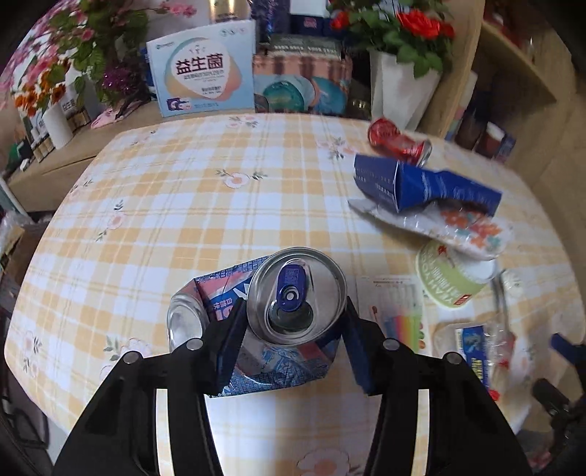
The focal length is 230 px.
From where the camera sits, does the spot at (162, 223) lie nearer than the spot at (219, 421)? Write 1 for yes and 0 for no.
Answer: 0
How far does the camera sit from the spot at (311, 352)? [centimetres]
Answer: Looking through the camera, the spot at (311, 352) is about 10.4 centimetres away.
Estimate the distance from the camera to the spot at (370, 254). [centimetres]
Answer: From the lens, the spot at (370, 254) is about 21.4 centimetres away.
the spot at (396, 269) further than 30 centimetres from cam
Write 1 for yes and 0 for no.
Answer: 0
